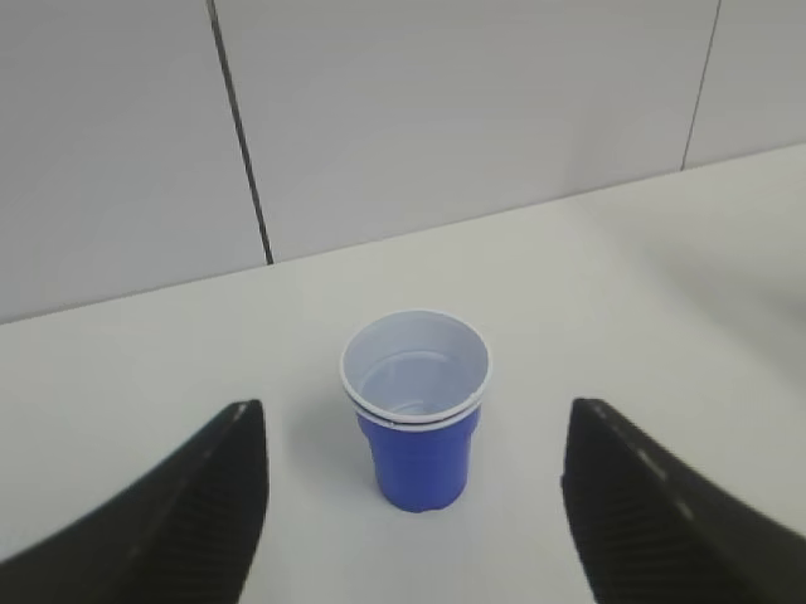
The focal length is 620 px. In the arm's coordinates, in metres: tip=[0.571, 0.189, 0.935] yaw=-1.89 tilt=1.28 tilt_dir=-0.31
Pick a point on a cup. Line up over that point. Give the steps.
Cup: at (416, 368)
Going straight down, the gripper lands: below the picture
Offset right in the picture ~ 0.000 m
Offset up in the picture ~ 0.145 m
Picture right, in the arm's axes = (cos(yaw), sin(yaw)) = (cos(-1.89), sin(-1.89)) = (-0.314, -0.949)
Picture up, in the arm's axes = (-sin(yaw), cos(yaw)) = (0.949, -0.314)
Move = offset right * picture right + offset up * picture up = 0.000 * (-0.314, -0.949) + 0.145 * (0.949, -0.314) = (0.138, -0.046) m
Goal = tip + move = (0.571, 0.189) + (0.138, -0.046) = (0.709, 0.143) m
Length of the move = sqrt(0.138**2 + (-0.046)**2) = 0.145 m
Lined up before the move (within 0.02 m)? 0.145 >= 0.02, so no
